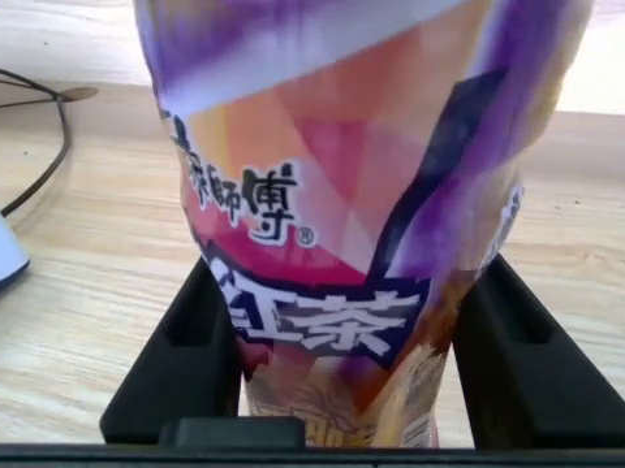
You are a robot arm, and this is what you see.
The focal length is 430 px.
> Give the pixel coordinates of the label.
(347, 234)
> Could you figure out which of the spot at (619, 213) and the spot at (554, 371) is farther away? Reply in plain English.
It's the spot at (619, 213).
> What distance is the spot at (218, 92) from the camera at? Reply in plain English.
5.4 centimeters, roughly.
